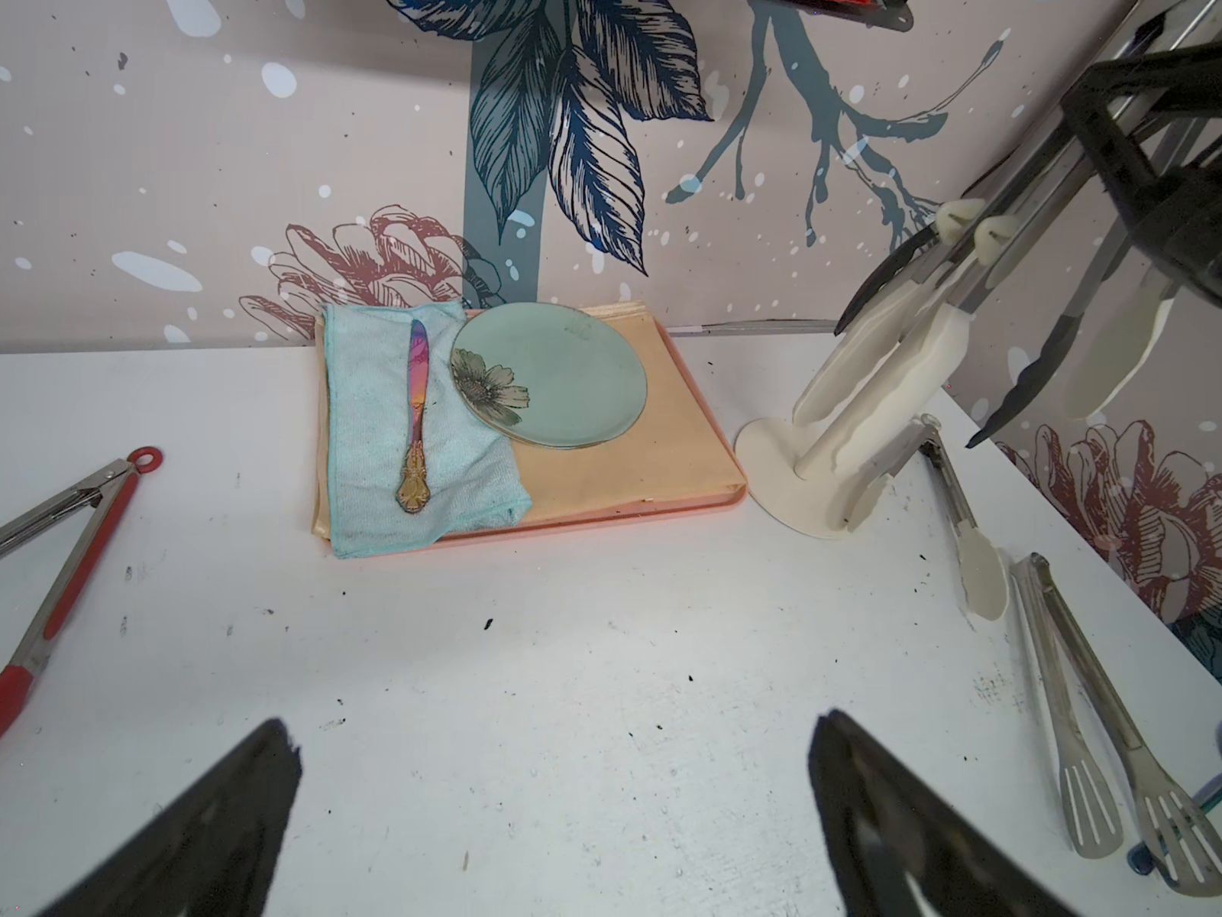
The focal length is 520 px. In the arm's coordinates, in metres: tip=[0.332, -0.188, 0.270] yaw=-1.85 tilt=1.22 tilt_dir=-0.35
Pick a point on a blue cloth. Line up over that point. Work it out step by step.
Blue cloth: at (479, 498)
Where the gripper would land: (451, 879)
Gap right in the picture ≈ -0.008 m (measured in the arm's xy plane; from this camera angle, the point appears right of the landing spot)
Gap up in the picture ≈ 0.209 m
Picture right, in the arm's axes = (cos(yaw), sin(yaw)) = (cos(-1.85), sin(-1.85)) = (-0.276, -0.961)
Picture up, in the arm's axes = (-sin(yaw), cos(yaw)) = (0.961, -0.276)
Move = gap right · picture right + gap up · picture up = -0.008 · (-0.276, -0.961) + 0.209 · (0.961, -0.276) = (0.203, -0.050) m
Goal = tip + move = (0.332, -0.188) + (0.203, -0.050) = (0.535, -0.238) m
Length of the move = √(0.203² + (-0.050)²) = 0.209 m
Lined up before the move (within 0.02 m)? 0.209 ≥ 0.02, so no
